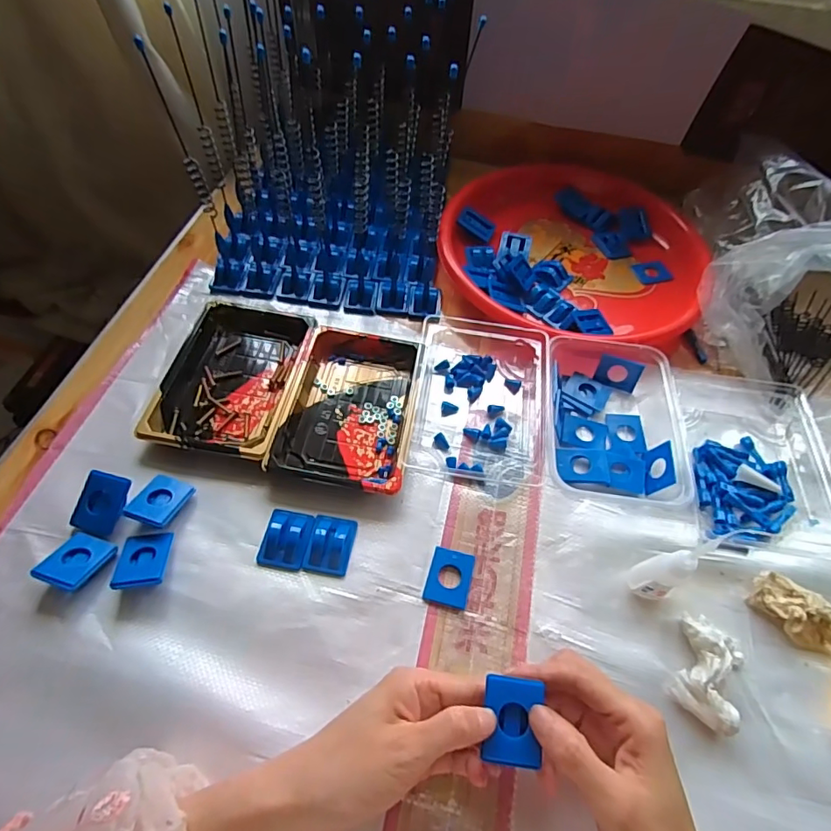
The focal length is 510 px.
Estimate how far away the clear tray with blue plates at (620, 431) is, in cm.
45.7
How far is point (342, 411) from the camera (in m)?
0.436
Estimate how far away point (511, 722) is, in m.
0.285
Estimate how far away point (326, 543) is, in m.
0.382
